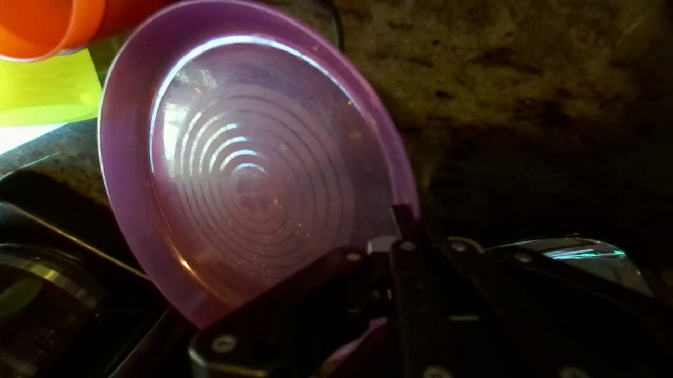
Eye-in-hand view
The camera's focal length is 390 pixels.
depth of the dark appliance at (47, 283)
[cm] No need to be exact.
29 centimetres
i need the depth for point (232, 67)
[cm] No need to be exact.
18 centimetres
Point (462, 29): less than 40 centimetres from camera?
Yes
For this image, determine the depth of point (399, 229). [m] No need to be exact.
0.14 metres
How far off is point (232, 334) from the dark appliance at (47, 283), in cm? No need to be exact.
28 centimetres
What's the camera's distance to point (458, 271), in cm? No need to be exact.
11 centimetres
